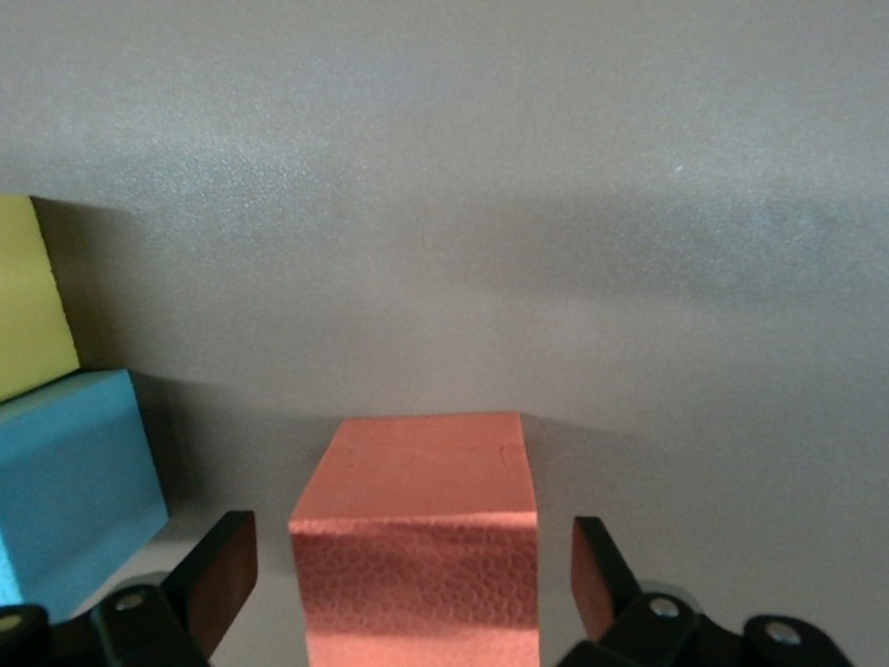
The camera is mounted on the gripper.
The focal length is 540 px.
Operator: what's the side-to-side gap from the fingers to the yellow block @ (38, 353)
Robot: Close to 0.121 metres to the left.
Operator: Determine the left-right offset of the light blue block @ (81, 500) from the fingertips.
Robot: I'd say 0.100 metres to the left.
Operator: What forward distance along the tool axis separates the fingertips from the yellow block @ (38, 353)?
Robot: The yellow block @ (38, 353) is 0.011 metres ahead.
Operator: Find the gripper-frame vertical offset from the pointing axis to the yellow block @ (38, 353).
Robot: It's 0.057 metres up.
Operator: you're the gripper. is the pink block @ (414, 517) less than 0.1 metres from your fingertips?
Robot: Yes.
